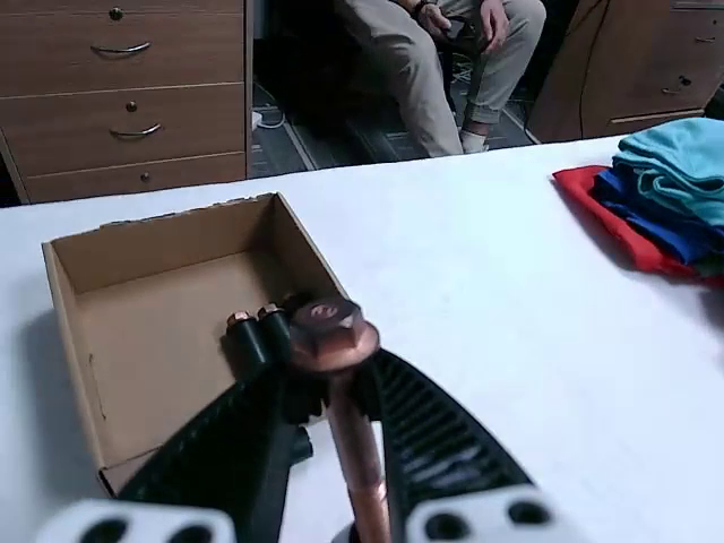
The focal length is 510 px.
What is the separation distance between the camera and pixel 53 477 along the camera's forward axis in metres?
0.267

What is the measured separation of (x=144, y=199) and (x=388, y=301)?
215 mm

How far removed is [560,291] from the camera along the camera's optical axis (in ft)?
1.349

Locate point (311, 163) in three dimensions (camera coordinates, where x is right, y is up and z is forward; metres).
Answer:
(-0.153, 0.326, 1.558)

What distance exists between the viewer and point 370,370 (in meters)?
0.118

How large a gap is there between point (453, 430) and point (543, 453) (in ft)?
0.824

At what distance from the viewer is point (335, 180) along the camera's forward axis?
0.466m

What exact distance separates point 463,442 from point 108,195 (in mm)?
1252

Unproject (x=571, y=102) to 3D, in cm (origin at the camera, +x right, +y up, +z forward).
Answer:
(72.3, 57.8, 176.6)

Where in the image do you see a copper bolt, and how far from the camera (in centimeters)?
(334,330), 11.6 centimeters

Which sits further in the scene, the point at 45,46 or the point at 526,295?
the point at 45,46

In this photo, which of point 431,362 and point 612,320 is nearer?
point 431,362

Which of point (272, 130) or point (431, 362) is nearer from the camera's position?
point (431, 362)

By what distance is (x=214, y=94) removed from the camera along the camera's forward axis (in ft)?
3.616

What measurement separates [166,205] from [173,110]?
2.536 ft

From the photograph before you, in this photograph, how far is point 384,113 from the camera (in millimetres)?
1818

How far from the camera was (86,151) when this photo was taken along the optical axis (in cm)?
107.8

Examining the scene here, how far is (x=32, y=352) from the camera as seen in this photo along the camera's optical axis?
313 millimetres
